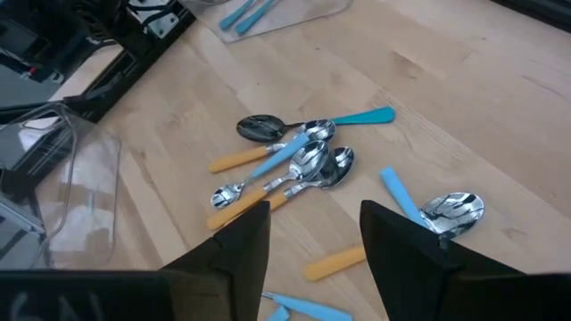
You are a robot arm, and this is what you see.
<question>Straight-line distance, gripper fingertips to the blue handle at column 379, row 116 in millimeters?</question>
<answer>About 268 mm</answer>
